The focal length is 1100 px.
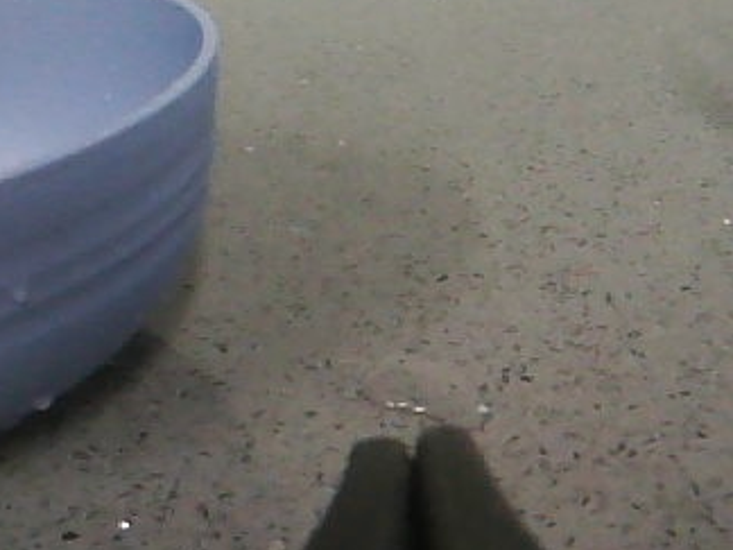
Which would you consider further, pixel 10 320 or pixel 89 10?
pixel 89 10

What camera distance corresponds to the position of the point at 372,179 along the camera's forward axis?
1.136ft

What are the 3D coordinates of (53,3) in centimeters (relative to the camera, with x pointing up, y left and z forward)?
(7.4, 8.5, 30.3)

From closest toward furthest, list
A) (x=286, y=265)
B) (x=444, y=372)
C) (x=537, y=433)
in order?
(x=537, y=433), (x=444, y=372), (x=286, y=265)

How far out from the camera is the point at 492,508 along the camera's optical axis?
96 mm

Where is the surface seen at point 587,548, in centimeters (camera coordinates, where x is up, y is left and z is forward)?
(-5.0, -4.1, 20.5)

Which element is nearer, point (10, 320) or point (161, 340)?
point (10, 320)

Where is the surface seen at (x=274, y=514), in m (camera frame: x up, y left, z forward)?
(-0.047, 0.018, 0.220)

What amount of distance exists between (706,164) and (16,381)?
21.6 centimetres

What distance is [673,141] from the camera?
0.355 meters

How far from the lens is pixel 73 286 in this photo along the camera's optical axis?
212mm

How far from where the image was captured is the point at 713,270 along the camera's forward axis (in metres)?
0.284

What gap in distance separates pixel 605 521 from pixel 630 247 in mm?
106

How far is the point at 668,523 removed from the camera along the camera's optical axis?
8.22 inches

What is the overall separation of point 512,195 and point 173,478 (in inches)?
5.66

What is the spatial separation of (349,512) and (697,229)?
0.754 ft

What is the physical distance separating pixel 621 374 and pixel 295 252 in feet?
0.336

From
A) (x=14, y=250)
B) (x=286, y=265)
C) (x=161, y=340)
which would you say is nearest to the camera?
(x=14, y=250)

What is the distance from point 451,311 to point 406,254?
32 mm

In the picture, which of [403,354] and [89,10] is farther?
[89,10]

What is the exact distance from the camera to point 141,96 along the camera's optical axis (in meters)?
0.284

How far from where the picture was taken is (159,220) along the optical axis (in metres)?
0.224

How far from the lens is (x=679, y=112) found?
0.374 metres
